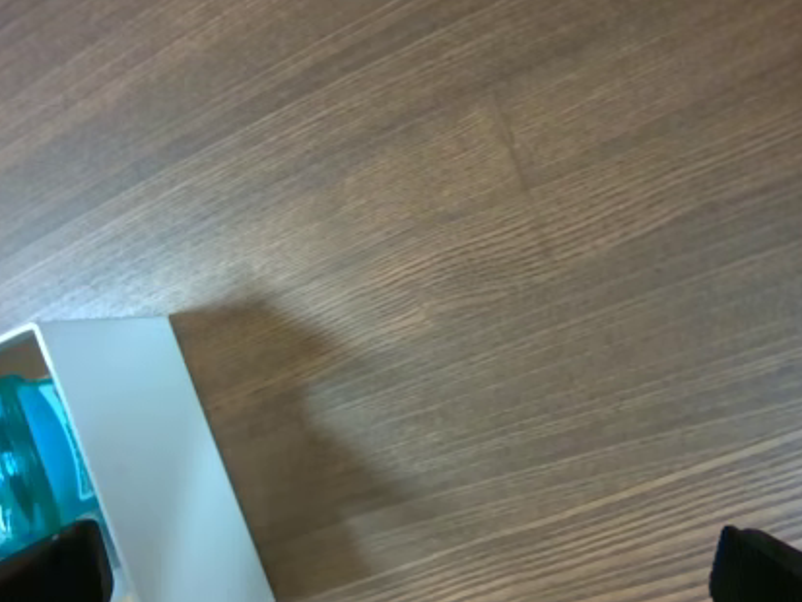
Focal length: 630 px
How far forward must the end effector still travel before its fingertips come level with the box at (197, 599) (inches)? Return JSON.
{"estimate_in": 6.1}
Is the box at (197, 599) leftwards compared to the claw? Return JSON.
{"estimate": true}
